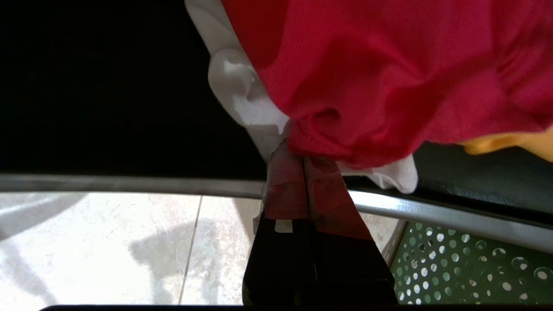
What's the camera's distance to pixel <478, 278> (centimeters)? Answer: 44 centimeters
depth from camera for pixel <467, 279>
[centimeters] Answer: 46 centimeters
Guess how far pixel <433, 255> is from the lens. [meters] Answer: 0.53 meters
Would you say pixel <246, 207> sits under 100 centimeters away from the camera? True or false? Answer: true
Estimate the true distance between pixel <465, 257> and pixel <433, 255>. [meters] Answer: 0.07 meters
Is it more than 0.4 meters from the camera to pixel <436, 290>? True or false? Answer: true
